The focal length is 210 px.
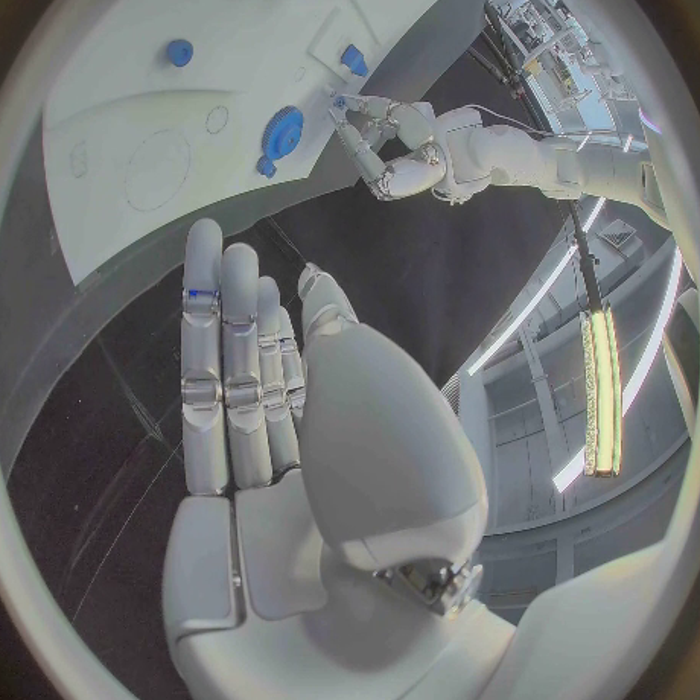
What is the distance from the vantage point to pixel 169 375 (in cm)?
52.5

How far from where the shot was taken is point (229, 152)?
15.3cm

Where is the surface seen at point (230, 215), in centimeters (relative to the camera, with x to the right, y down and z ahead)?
(-17.5, -15.8, 24.6)

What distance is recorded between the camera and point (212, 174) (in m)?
0.155

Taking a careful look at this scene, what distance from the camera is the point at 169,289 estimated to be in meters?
0.558

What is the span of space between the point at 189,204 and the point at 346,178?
534 mm

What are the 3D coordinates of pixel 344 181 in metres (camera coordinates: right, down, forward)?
(-0.014, -0.428, 0.572)

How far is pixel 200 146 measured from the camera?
117 mm

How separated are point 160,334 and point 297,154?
0.649 metres

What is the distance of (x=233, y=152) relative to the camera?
0.157m

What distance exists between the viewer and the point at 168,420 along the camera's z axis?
0.497 m

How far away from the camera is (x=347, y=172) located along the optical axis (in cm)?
53.8

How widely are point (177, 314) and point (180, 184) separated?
64.0 cm

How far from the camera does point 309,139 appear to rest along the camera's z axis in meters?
0.255

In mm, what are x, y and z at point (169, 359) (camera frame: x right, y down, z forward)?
(-605, 31, 532)

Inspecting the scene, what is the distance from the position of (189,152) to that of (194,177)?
0.027m
